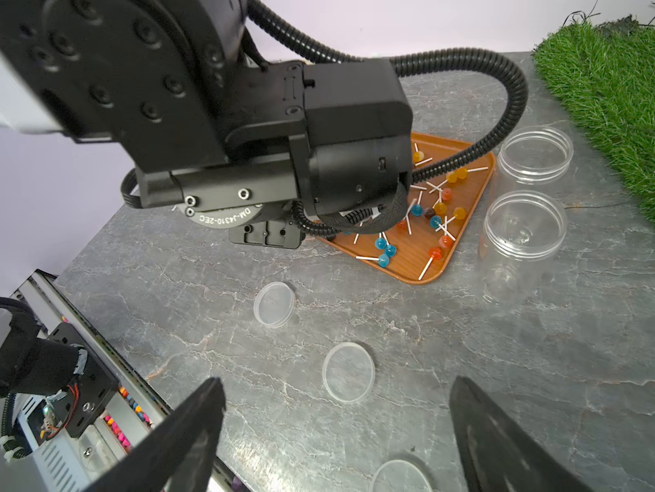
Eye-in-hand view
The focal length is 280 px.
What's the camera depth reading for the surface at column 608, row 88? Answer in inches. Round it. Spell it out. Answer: Thirteen inches
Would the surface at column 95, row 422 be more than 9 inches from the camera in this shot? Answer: Yes
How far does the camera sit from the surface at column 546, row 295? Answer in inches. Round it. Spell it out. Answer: Eleven inches
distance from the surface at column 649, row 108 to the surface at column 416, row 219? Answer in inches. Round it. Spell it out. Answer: Eleven inches
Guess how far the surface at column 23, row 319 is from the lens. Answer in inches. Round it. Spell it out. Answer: Fourteen inches
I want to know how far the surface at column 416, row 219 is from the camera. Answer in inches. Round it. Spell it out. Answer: Fourteen inches
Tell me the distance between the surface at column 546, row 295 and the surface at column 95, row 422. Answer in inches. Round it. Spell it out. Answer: Twenty-two inches
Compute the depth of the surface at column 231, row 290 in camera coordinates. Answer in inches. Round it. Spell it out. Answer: Sixteen inches
